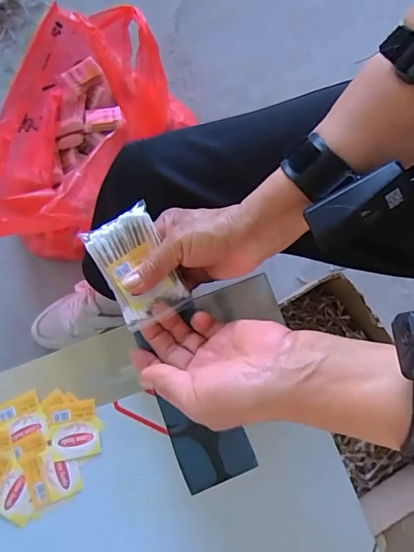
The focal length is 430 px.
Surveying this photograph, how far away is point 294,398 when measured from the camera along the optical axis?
0.265m

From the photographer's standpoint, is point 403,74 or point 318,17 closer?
point 403,74

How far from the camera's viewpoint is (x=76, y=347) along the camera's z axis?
1.243 feet

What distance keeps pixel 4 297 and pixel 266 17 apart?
0.833m

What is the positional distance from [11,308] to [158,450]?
70.2 cm

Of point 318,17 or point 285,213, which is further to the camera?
point 318,17

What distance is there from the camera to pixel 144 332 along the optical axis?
355mm

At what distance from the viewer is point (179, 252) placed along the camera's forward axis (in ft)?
1.087

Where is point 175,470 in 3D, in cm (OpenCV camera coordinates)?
(-2.6, 15.8, 36.0)

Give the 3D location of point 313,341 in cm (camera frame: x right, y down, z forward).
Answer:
(6.8, 4.1, 27.9)

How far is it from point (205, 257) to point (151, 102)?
0.474m

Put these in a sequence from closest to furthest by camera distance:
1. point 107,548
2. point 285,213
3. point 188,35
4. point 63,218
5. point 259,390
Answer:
point 259,390 < point 285,213 < point 107,548 < point 63,218 < point 188,35

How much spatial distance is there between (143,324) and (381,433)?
186 millimetres

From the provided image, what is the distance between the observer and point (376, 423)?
0.247m

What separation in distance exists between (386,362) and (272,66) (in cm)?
84.2

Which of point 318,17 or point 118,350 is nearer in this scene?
point 118,350

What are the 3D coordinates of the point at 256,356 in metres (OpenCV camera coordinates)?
(0.032, 0.052, 0.282)

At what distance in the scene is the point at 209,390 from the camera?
0.275 metres

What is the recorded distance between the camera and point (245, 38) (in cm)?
90.1

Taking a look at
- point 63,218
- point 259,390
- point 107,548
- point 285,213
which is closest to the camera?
point 259,390

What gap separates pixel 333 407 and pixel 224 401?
0.065 m

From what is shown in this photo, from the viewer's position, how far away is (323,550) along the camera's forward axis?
1.155 feet

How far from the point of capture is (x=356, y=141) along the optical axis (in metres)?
0.292
